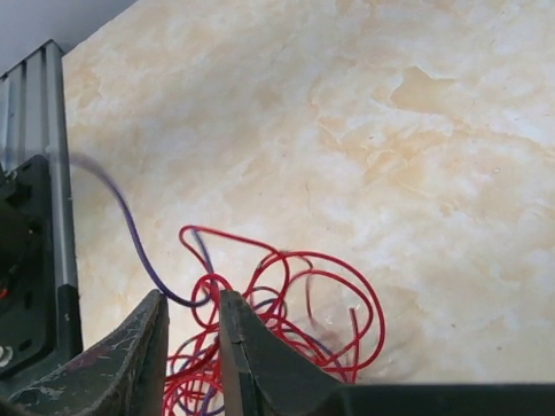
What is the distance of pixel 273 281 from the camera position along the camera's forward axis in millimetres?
260

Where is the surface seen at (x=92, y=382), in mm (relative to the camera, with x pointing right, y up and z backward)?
(-30, -28, -76)

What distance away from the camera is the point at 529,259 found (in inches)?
8.53

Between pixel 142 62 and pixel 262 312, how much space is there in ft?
0.94

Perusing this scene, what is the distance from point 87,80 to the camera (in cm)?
47.0

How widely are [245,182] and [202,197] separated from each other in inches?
1.22

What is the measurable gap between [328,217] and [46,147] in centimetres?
29.6

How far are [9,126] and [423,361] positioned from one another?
460mm

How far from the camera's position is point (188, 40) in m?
0.43

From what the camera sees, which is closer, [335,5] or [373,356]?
[373,356]

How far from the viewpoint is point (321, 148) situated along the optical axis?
0.30 meters

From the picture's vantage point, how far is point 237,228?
11.38 inches

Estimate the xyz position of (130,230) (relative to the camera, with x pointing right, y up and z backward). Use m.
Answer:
(-0.100, -0.015, -0.327)

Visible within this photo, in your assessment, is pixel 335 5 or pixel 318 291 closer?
pixel 318 291

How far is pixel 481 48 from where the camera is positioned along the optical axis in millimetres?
288

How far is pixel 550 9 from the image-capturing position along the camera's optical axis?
28.3cm

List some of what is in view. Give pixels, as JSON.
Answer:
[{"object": "dark purple wire", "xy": [137, 244]}]

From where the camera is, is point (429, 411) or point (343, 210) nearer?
point (429, 411)
